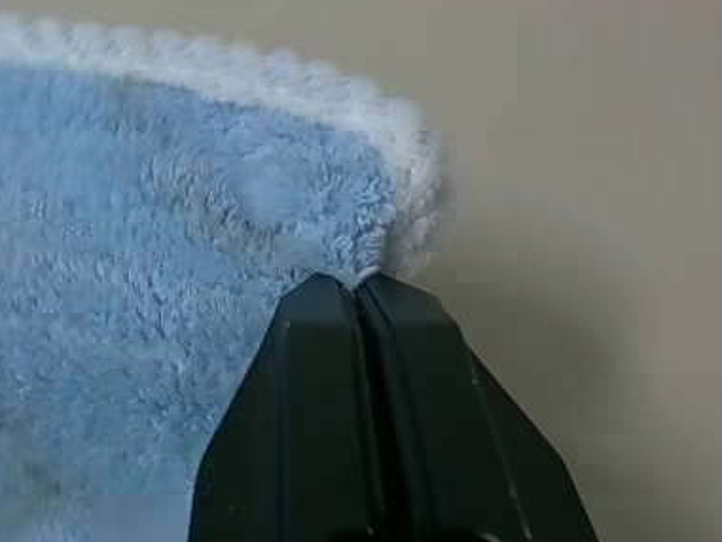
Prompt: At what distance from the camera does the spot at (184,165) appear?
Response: Depth: 102 millimetres.

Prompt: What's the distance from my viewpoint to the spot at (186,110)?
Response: About 104 millimetres.

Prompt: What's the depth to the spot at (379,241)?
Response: The spot at (379,241) sits about 91 millimetres away.

